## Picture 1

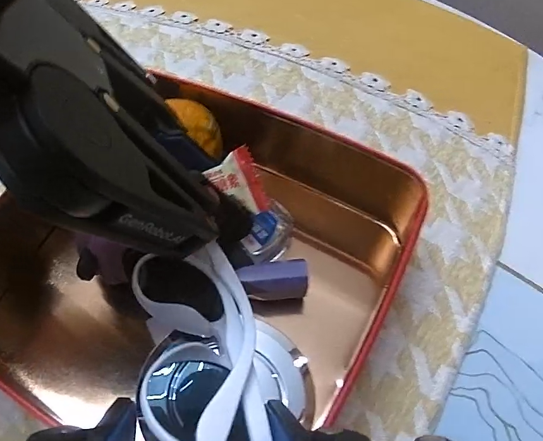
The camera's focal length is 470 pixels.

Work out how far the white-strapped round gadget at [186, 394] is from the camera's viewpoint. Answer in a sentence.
In this image, the depth of the white-strapped round gadget at [186, 394] is roughly 15.1 centimetres.

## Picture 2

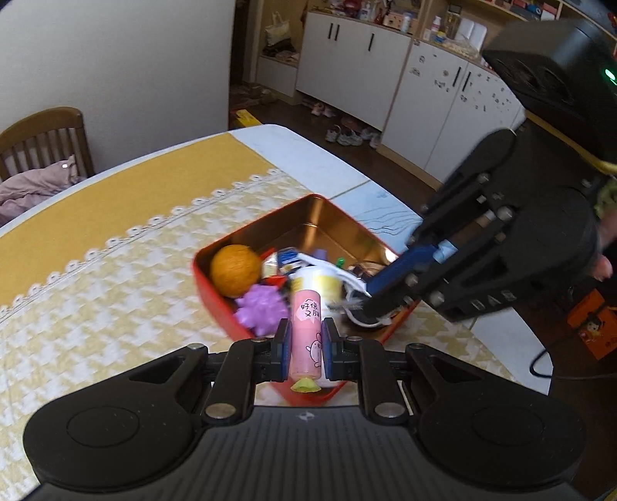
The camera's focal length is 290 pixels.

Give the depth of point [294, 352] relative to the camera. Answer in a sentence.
Point [294, 352] is at a depth of 14.6 centimetres.

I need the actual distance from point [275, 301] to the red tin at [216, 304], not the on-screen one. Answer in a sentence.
The actual distance between point [275, 301] and the red tin at [216, 304] is close to 5.5 centimetres.

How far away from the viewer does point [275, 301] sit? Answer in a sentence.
The z-distance from the camera to point [275, 301] is 26.3 centimetres.

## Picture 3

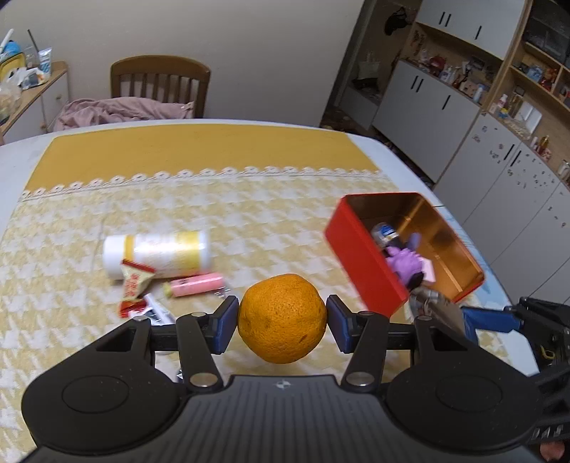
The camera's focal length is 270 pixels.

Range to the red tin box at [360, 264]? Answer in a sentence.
The red tin box at [360, 264] appears at a camera distance of 30.1 centimetres.

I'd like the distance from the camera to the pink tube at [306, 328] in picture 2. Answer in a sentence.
The picture puts the pink tube at [306, 328] in picture 2 at a depth of 15.5 centimetres.

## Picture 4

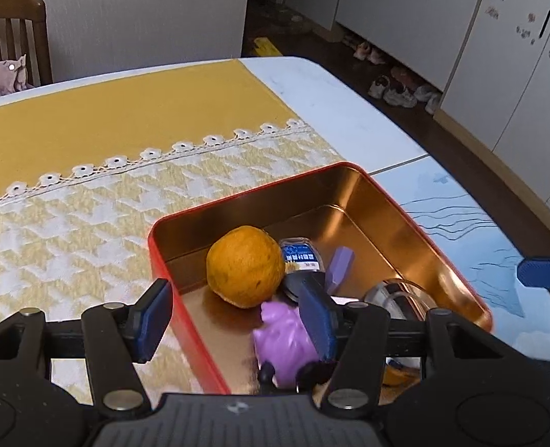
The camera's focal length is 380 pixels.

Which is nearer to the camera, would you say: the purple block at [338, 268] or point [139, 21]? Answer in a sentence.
Between the purple block at [338, 268] and point [139, 21], the one that comes first in depth is the purple block at [338, 268].

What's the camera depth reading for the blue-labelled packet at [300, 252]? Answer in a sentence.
The range from the camera to the blue-labelled packet at [300, 252] is 29.6 centimetres.

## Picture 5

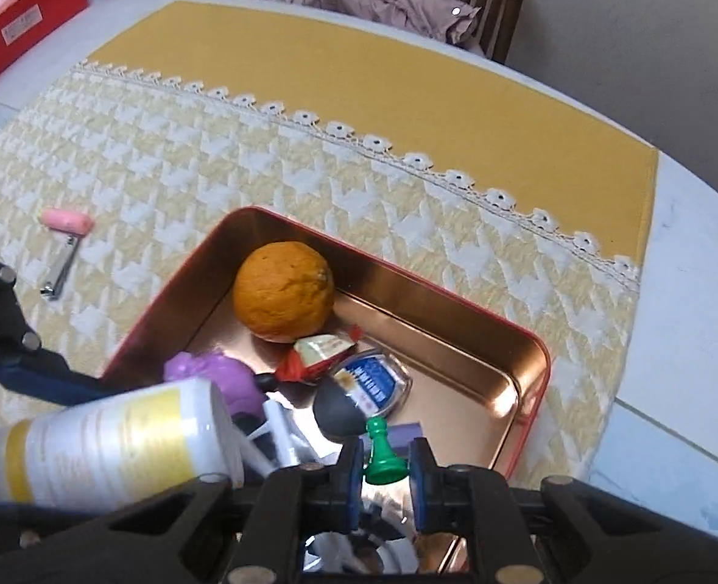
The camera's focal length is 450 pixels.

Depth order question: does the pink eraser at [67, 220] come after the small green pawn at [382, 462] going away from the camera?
Yes

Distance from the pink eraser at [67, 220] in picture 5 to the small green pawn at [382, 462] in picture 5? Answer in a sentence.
The Euclidean distance from the small green pawn at [382, 462] in picture 5 to the pink eraser at [67, 220] in picture 5 measures 32.4 centimetres.

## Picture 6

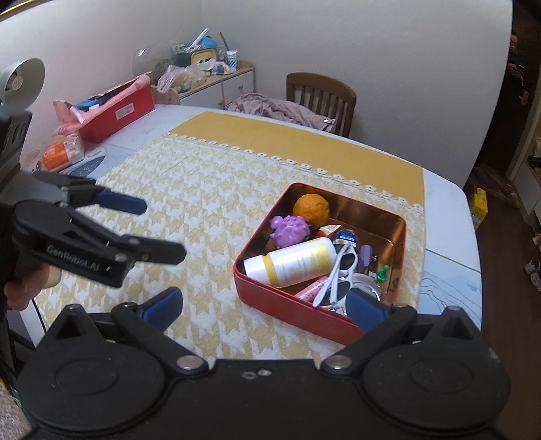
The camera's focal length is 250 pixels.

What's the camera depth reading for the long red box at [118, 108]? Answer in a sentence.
The distance from the camera to the long red box at [118, 108] comes out to 68.7 centimetres.

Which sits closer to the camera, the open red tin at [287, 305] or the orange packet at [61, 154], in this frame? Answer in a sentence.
Depth-wise, of the open red tin at [287, 305] and the orange packet at [61, 154], the nearer is the open red tin.

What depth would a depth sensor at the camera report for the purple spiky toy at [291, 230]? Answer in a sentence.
From the viewpoint of this photo, the purple spiky toy at [291, 230] is 32.4 centimetres away.

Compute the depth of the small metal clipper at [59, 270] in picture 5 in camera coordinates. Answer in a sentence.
The scene depth at the small metal clipper at [59, 270] in picture 5 is 29.5 centimetres.

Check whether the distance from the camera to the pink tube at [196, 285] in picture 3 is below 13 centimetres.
No

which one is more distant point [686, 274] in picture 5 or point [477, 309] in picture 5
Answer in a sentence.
Ranking point [686, 274] in picture 5 and point [477, 309] in picture 5 by depth, the farther comes out as point [686, 274] in picture 5.

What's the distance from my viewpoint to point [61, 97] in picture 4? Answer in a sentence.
The z-distance from the camera to point [61, 97] in picture 4 is 41.2 centimetres.

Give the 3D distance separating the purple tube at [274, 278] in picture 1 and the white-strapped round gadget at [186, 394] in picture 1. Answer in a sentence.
The purple tube at [274, 278] in picture 1 and the white-strapped round gadget at [186, 394] in picture 1 are 8.6 centimetres apart.

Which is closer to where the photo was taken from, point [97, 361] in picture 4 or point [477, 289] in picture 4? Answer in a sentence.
Of point [97, 361] in picture 4 and point [477, 289] in picture 4, the shallower in depth is point [97, 361] in picture 4.

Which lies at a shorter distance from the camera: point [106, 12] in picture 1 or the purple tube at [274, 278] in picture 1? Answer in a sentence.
Looking at point [106, 12] in picture 1 and the purple tube at [274, 278] in picture 1, what sits nearer the lens is the purple tube at [274, 278] in picture 1.

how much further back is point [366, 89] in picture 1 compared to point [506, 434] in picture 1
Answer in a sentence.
Relative to the camera, point [366, 89] in picture 1 is deeper than point [506, 434] in picture 1 by 13.1 centimetres.

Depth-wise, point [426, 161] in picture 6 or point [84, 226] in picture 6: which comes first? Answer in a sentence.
Between point [426, 161] in picture 6 and point [84, 226] in picture 6, the lens is nearest to point [84, 226] in picture 6.

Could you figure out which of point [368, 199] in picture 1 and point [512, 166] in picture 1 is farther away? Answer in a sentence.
Ranking point [368, 199] in picture 1 and point [512, 166] in picture 1 by depth, the farther comes out as point [512, 166] in picture 1.

